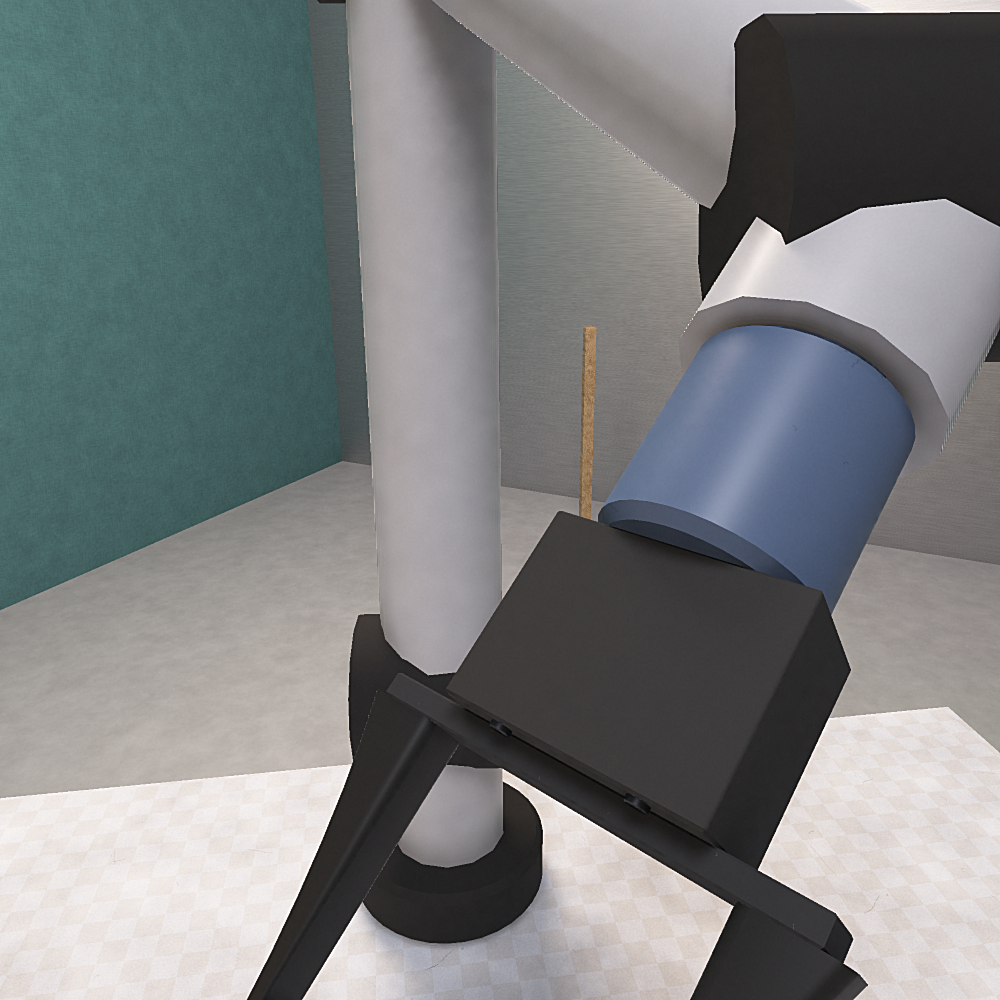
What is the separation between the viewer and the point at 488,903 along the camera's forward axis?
18.49 inches

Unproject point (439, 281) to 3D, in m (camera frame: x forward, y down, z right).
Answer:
(0.385, -0.099, -0.027)

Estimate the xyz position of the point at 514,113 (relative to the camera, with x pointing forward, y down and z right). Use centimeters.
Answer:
(274.5, -124.3, 4.7)

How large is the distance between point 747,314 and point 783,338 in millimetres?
13

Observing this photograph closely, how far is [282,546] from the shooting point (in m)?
2.68

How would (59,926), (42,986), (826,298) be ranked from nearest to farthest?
(826,298) < (42,986) < (59,926)

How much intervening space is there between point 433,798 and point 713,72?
378mm

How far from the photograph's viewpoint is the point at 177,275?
8.656 feet

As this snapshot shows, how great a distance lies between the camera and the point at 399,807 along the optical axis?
19.0cm

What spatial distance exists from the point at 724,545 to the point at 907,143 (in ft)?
0.33

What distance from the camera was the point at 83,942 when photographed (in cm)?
48.0

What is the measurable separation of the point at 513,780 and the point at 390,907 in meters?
0.15

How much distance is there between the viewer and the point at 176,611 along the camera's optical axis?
7.432ft

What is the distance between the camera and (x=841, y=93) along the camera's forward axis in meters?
0.19

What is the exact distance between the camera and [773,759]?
0.16 meters

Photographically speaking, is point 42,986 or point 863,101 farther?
point 42,986

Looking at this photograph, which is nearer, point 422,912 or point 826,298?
point 826,298

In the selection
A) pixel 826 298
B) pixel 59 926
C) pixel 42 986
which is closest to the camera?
pixel 826 298

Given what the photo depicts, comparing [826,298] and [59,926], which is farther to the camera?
[59,926]

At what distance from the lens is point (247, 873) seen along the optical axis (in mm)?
527

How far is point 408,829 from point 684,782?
373mm

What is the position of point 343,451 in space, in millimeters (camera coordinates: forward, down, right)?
(3507, -199, -643)

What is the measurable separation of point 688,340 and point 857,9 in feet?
0.33
